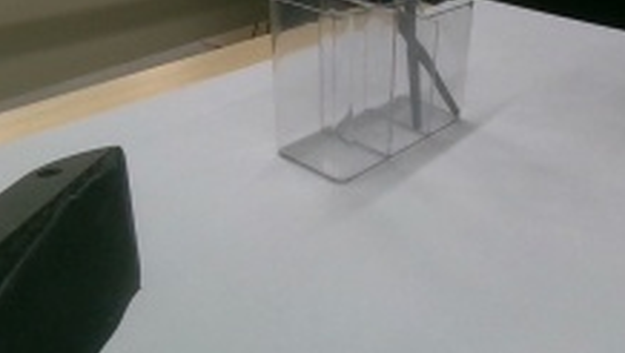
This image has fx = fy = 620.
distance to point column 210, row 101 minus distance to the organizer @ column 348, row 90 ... 0.108 m
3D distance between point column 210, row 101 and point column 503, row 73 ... 0.240 m
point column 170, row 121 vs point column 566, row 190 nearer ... Point column 566, row 190
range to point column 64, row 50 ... 1.593 m
